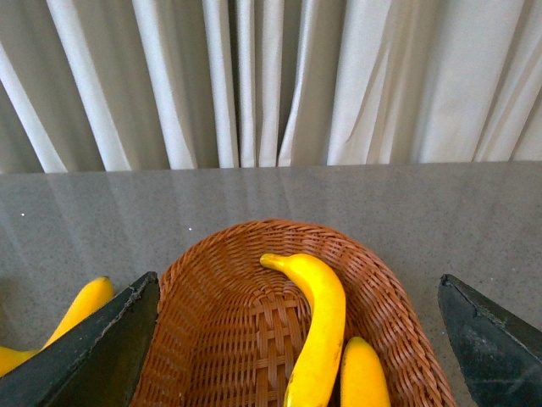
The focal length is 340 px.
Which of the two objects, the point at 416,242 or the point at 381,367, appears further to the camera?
the point at 416,242

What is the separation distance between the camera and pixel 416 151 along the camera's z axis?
0.672 metres

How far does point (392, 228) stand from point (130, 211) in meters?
0.414

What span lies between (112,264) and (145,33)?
1.193 feet

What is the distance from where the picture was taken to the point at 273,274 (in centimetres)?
39.6

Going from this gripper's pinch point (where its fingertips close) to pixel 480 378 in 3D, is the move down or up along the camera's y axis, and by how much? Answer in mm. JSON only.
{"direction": "down", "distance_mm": 20}

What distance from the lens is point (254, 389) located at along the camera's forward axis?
0.940 ft

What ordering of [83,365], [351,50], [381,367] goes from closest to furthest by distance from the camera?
[83,365] → [381,367] → [351,50]

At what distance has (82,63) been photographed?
1.805 ft

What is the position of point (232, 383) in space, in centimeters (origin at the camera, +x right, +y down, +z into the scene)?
(-3.4, 15.3, 29.2)

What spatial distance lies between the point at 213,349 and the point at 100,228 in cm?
30.3

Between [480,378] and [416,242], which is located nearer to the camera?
[480,378]

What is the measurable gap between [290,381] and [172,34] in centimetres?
53.2

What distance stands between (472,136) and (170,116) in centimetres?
55.6

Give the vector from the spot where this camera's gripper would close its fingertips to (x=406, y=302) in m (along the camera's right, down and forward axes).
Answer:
(0.112, 0.062, 0.197)

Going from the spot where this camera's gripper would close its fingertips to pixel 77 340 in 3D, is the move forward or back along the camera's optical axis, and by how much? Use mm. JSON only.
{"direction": "back", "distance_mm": 32}

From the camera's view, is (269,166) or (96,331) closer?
(96,331)

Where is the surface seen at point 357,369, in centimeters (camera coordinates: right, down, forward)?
(6.9, 12.8, 26.5)

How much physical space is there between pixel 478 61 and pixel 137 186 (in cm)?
61.9

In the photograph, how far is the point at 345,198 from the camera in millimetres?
571

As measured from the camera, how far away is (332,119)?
62.2 centimetres

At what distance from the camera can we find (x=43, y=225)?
524mm

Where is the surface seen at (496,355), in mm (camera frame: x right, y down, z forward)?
(52, 34, 77)

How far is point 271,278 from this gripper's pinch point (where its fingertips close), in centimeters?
29.8

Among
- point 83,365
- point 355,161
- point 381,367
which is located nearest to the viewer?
point 83,365

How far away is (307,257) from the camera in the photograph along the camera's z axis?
37.1cm

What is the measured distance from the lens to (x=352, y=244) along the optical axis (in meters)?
0.362
